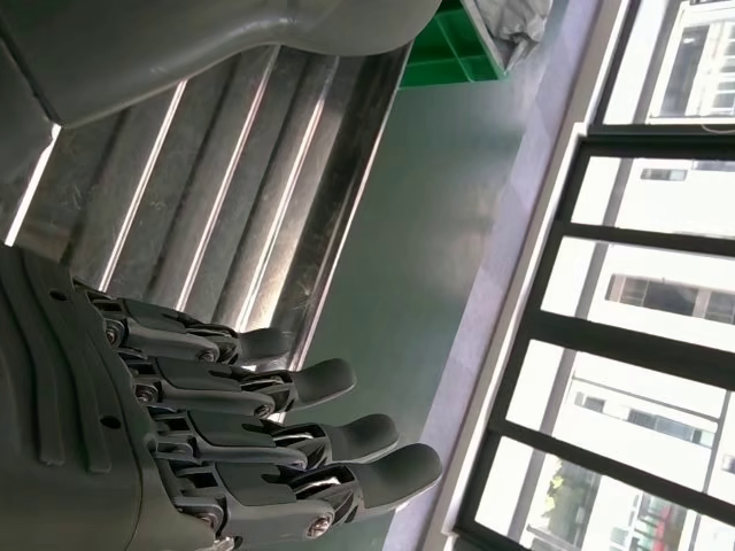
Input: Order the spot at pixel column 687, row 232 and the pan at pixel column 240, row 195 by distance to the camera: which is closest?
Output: The nearer one is the pan at pixel column 240, row 195.
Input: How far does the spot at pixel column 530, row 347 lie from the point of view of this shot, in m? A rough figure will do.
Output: I'd say 2.87 metres.
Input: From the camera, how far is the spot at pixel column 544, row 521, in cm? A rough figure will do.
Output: Roughly 257 centimetres.
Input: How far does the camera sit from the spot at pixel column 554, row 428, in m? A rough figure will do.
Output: I'd say 2.69 metres.
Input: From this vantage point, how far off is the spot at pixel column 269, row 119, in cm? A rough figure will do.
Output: Close to 28 centimetres.
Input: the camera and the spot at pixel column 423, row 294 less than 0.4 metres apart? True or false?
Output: false
